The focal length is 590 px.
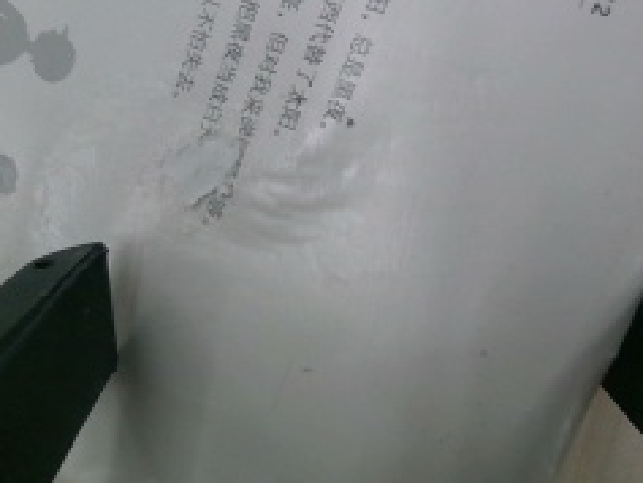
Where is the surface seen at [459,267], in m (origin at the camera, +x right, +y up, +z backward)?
(0.018, -0.003, -0.079)

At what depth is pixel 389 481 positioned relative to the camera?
0.082 meters

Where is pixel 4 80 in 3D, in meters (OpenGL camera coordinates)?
(-0.052, 0.027, -0.094)

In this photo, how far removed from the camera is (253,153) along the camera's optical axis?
8.4 centimetres

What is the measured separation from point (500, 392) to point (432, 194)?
0.029 meters

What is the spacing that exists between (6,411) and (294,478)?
0.040 m

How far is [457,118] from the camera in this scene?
0.282ft

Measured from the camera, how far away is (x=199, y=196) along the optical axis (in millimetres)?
86

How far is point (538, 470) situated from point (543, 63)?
0.056 metres

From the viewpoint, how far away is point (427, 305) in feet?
0.260

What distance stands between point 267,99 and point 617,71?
48 millimetres

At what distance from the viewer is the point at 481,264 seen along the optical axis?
0.263 ft

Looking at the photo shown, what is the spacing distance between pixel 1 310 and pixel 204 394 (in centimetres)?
3.1

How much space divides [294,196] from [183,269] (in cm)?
2.0

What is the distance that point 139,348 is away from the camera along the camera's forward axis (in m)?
0.088

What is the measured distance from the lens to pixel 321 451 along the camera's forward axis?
82mm

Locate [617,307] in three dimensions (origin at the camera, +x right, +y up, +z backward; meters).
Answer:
(0.038, -0.008, -0.077)

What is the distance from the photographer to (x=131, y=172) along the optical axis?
89 millimetres
